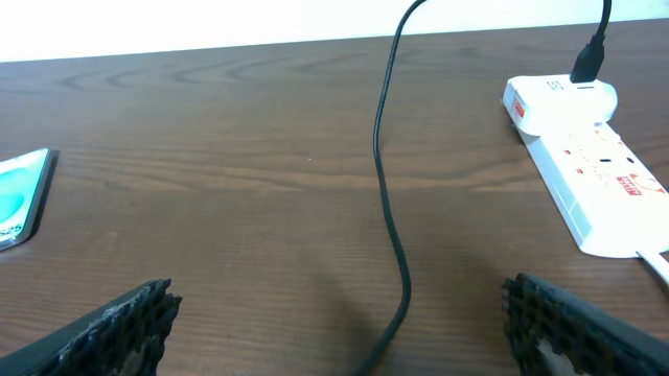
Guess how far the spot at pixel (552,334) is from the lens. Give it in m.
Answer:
0.072 meters
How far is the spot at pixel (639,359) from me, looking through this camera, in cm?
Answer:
5.4 centimeters
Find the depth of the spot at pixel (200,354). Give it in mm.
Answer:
206 millimeters
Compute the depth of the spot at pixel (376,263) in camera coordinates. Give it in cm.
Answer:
23.8 centimeters
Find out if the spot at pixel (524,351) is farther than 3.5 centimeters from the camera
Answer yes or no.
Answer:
Yes
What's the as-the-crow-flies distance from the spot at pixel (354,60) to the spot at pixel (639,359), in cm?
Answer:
47.7 centimeters
